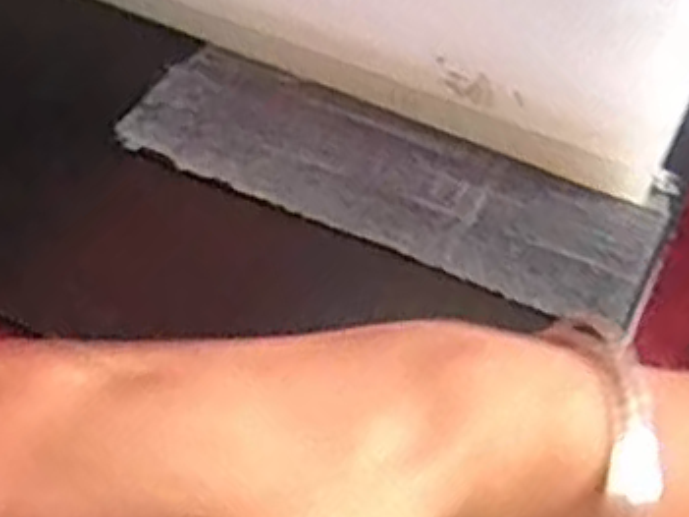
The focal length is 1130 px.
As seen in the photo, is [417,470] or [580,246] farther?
[580,246]

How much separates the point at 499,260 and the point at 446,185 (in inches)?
1.87

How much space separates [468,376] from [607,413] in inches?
1.28

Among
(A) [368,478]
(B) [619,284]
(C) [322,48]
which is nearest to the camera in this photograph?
(A) [368,478]

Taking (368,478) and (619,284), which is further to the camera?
(619,284)

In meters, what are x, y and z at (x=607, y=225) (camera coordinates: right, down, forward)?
(0.116, -0.015, 0.497)

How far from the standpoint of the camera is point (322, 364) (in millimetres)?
197

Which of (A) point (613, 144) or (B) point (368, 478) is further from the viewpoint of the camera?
(A) point (613, 144)

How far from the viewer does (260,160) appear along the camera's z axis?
50.8 cm

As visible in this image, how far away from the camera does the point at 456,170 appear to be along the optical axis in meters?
0.510

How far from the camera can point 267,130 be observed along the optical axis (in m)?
0.523

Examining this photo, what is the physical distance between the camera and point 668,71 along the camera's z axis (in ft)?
1.821

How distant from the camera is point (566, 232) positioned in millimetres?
490

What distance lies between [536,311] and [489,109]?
103mm

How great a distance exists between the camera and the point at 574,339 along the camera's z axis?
0.238 meters

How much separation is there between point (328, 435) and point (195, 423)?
0.071ft

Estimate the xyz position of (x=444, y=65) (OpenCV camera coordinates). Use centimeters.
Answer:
(4.5, -8.7, 51.0)

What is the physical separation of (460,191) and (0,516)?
35.6 cm

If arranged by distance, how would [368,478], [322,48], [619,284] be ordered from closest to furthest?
[368,478], [619,284], [322,48]

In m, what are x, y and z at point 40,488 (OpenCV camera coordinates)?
(-0.043, 0.032, 0.166)

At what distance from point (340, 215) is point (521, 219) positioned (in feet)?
0.259

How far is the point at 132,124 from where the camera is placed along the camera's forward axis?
20.33 inches

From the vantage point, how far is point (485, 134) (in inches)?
20.63
